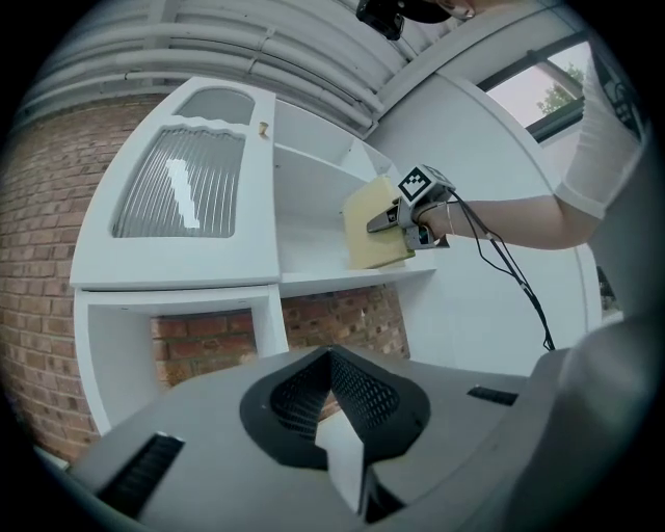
Q: I'm trying to figure out if the spot at x=316, y=232 or the point @ x=377, y=237 is closer to the camera. Which?
A: The point @ x=377, y=237
Q: ok so the spot at x=381, y=326 and the spot at x=289, y=274, which one is further away from the camera in this shot
A: The spot at x=381, y=326
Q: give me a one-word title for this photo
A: Cabinet
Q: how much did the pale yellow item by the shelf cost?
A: Can't tell its price from the photo.
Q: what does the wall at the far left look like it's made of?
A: reddish-brown brick
